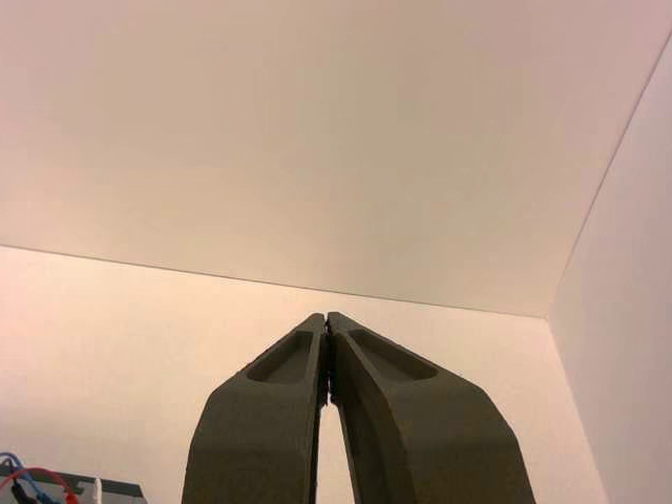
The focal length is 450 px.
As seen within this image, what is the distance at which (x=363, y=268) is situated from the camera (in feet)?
2.278

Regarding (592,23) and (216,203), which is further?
(216,203)

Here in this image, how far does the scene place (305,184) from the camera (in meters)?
0.636

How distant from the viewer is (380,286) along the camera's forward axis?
0.711 m

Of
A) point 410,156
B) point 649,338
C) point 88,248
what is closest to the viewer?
point 649,338

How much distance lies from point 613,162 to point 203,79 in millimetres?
533

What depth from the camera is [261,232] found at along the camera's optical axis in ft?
2.256

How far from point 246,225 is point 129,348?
0.244 metres

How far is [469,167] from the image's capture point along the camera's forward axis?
60.4 centimetres

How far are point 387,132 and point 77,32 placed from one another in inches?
16.63

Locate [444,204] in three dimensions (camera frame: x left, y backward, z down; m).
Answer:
(-0.149, -0.636, -0.066)

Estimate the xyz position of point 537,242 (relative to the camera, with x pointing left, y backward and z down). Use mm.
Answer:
(-283, -654, -14)

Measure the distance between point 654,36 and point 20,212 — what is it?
3.022ft

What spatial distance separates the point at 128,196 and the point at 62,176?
11.0 centimetres

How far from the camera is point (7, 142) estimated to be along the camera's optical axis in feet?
2.116

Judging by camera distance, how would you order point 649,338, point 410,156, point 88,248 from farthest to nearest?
point 88,248
point 410,156
point 649,338

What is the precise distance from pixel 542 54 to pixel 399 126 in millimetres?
176

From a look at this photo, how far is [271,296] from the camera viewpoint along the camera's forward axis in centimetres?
69.6

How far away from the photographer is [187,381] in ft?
1.817

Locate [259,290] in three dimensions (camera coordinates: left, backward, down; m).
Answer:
(0.123, -0.707, 0.061)

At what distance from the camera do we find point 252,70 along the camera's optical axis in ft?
1.832

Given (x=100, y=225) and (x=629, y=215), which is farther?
(x=100, y=225)

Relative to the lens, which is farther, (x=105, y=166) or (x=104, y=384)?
(x=105, y=166)
